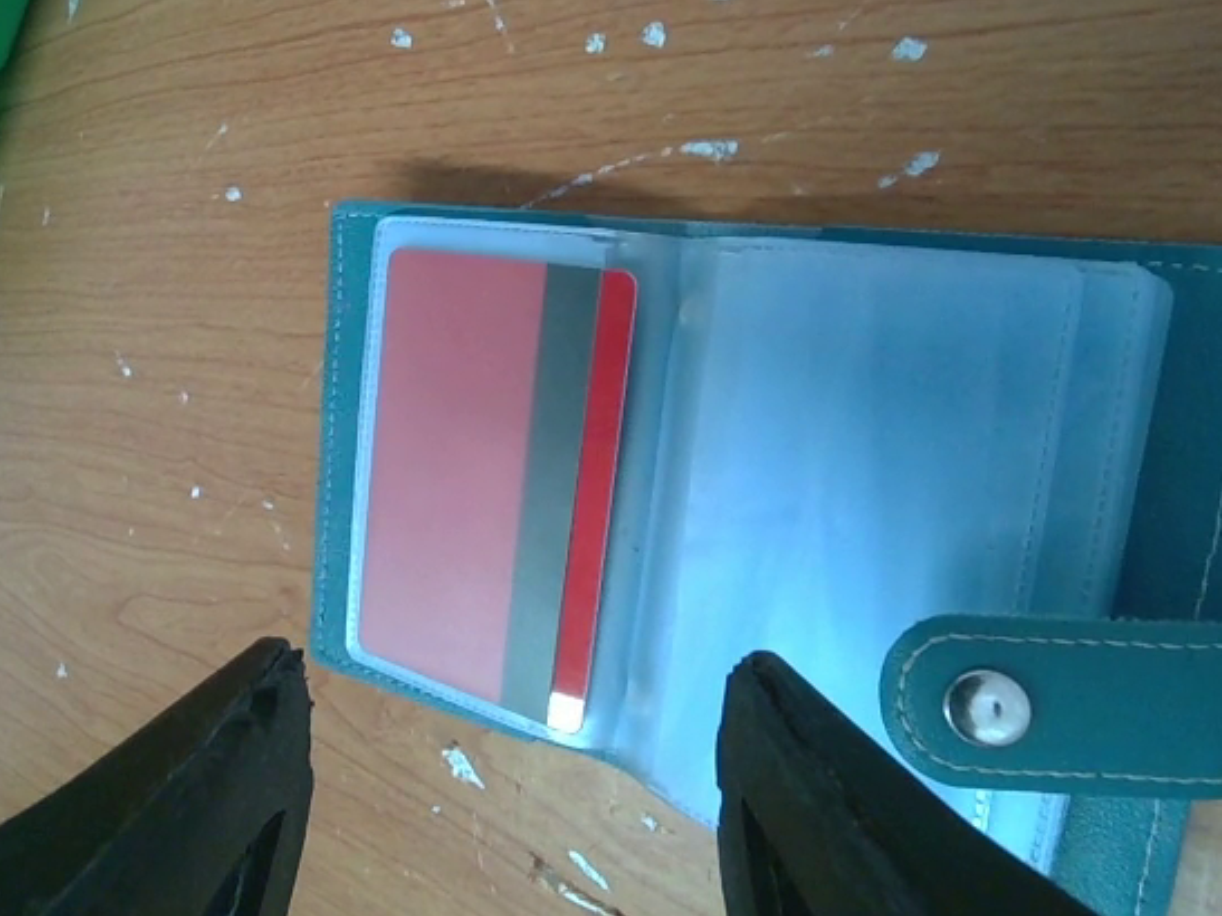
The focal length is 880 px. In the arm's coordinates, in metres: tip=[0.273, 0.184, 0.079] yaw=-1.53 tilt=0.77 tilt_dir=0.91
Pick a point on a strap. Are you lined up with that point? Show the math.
Strap: at (1124, 718)
Spot straight below the gripper: (729, 583)
Error right in the image: about 0.053 m
Error up in the image: about -0.008 m
Image right, in the arm's axes = (cos(yaw), sin(yaw)) = (cos(-1.53), sin(-1.53)) = (0.041, -0.999)
Image up, in the arm's axes = (-sin(yaw), cos(yaw)) = (0.999, 0.041)
Move = error right * image right + error up * image up = 0.053 * (0.041, -0.999) + (-0.008) * (0.999, 0.041) = (-0.006, -0.053) m
Goal = tip + move = (0.273, 0.184) + (-0.006, -0.053) = (0.267, 0.131) m
Length of the move = sqrt((-0.006)^2 + (-0.053)^2) = 0.053 m
Lined up (within 0.02 m)? 0.053 >= 0.02, so no
